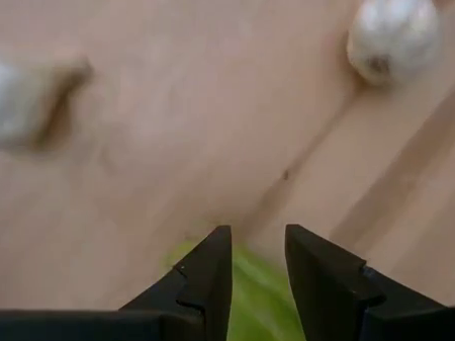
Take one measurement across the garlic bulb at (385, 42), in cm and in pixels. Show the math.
Physical size ~ 4.6 cm
Edge pixels: (348, 42), (439, 42)
Size in pixels = 439 - 348 = 91 px
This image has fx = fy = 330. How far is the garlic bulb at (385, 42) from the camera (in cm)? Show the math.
Distance = focal length * physical size / size in pixels = 330 * 4.6 / 91 = 16.7 cm
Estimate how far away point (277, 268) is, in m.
0.194
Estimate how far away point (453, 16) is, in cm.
19.9
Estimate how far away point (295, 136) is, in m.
0.191
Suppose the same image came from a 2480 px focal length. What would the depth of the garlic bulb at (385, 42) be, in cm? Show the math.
Distance = focal length * physical size / size in pixels = 2480 * 4.6 / 91 = 125.4 cm
